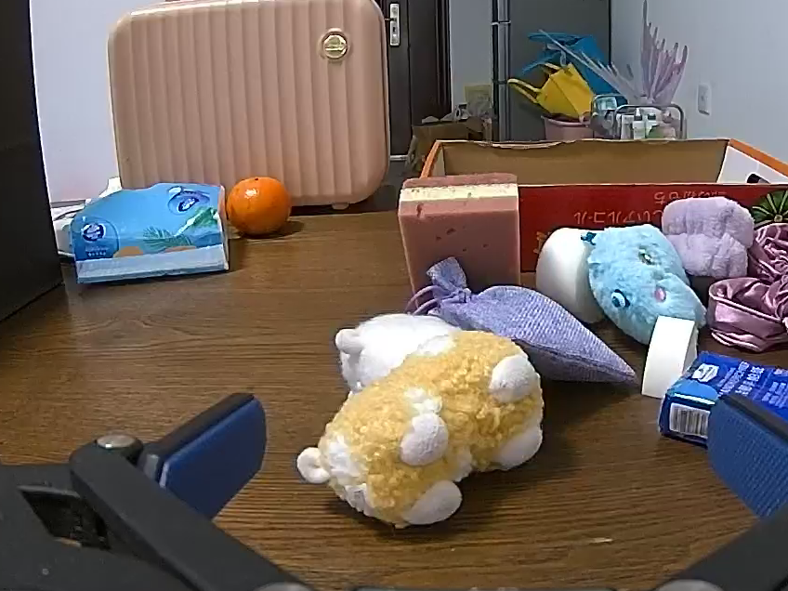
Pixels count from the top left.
Question: Someone wants to drag the yellow-and-white plush at (458,410) to the blue plush at (639,280). Do they drag it right or left in the picture?
Answer: Right.

Question: Is the yellow-and-white plush at (458,410) too wide to be grasped by fingers that can open only to 3 centimeters?
Answer: Yep.

Question: The blue tissue pack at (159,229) is fixed in place; which horizontal direction should the pink sponge block at (448,216) be shifted to reach it?
Answer: Left.

Question: The yellow-and-white plush at (458,410) is fixed. To meet it, should the blue tissue pack go farther from the camera or closer to the camera? Reply with one of those two words.
Answer: Closer.

Question: Tell me whether the yellow-and-white plush at (458,410) needs to go down or up in the image to reach the blue plush at (639,280).
Answer: Up.

